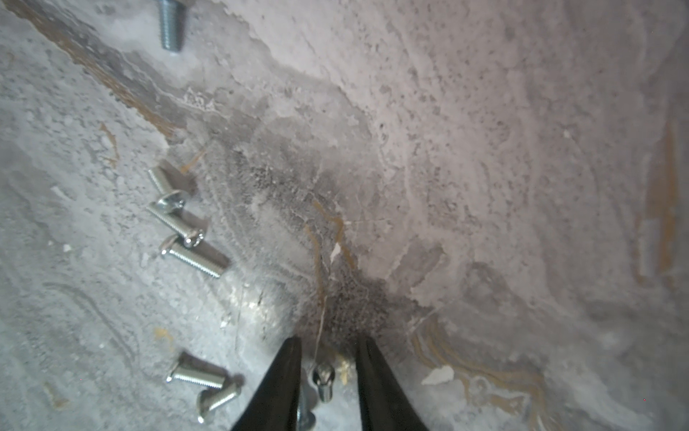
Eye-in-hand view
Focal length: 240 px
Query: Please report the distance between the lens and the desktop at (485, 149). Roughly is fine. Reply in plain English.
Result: Close to 8cm.
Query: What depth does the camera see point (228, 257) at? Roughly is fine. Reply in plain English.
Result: I'd say 10cm.
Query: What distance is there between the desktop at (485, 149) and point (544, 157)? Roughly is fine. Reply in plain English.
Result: That's roughly 2cm.
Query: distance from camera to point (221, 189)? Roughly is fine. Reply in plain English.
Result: That's 9cm.
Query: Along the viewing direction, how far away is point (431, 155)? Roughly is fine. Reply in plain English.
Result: Its depth is about 9cm.
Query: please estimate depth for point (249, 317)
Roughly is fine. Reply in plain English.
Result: 10cm.
